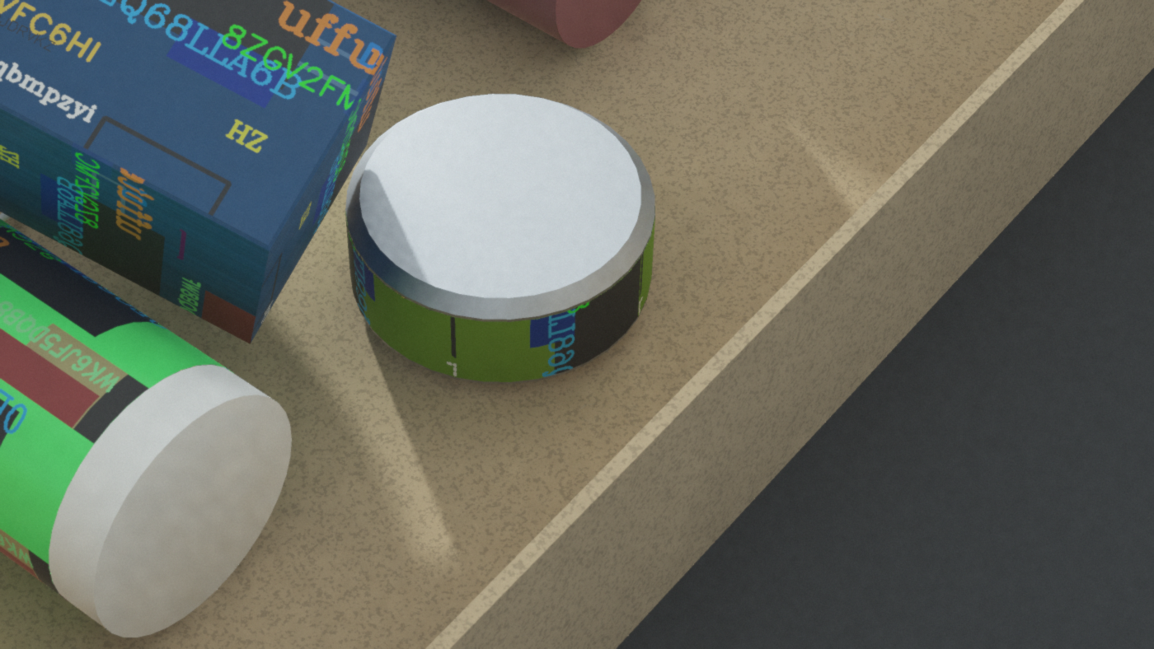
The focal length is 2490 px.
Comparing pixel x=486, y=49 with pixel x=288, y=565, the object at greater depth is pixel x=486, y=49.
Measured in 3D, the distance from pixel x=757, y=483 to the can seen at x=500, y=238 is 10 centimeters.
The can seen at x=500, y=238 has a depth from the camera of 67 centimeters.
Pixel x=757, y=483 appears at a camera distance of 66 centimeters.
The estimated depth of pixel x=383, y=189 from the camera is 68 centimeters.
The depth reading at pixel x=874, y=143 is 75 centimeters.
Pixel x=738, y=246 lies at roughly 72 centimeters from the camera.
